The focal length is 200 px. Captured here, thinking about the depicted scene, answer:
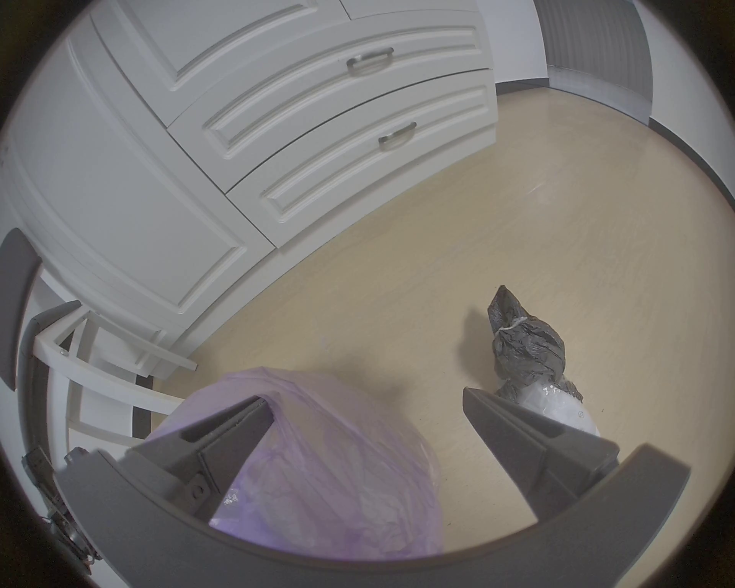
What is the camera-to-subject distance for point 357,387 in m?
0.311

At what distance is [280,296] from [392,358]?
1.140ft

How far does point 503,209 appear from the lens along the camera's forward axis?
14.69 inches

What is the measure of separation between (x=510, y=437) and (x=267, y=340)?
493 mm

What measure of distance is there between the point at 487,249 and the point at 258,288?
0.584 m

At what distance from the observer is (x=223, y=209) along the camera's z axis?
34.6 centimetres

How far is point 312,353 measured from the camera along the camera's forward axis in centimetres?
37.6

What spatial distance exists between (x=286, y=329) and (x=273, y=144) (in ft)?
1.290

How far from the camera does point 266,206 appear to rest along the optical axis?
388mm

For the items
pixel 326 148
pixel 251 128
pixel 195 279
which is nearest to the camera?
pixel 251 128

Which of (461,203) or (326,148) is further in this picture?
(461,203)

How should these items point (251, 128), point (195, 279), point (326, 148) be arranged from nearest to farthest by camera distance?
point (251, 128)
point (326, 148)
point (195, 279)

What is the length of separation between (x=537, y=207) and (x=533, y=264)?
17.4 centimetres

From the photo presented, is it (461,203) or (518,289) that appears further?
(461,203)

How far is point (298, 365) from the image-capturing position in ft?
1.229

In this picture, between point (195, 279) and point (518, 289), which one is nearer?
point (518, 289)

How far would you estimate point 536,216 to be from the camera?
1.082 feet

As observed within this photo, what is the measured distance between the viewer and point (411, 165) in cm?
47.5

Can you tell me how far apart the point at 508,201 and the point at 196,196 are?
682 millimetres

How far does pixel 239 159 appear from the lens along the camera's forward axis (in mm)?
297

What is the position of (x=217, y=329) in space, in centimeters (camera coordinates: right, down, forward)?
(-49.5, 11.4, 55.8)

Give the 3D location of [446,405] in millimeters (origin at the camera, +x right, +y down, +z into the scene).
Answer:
(113, 156, 248)

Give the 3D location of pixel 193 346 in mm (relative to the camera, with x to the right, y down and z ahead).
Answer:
(-609, 183, 547)
